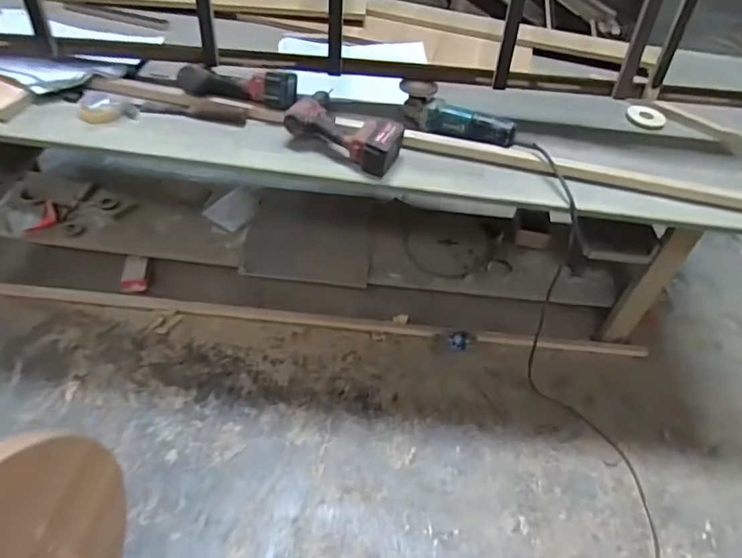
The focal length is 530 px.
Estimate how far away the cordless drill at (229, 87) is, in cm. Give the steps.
Endpoints: (176, 79), (296, 93)
True span ≈ 27.7 cm
Apparent span = √((296 − 176)² + (93 − 79)²) = 121 px
Distance = focal length × true span / apparent span = 530 × 27.7 / 121 = 121.3 cm
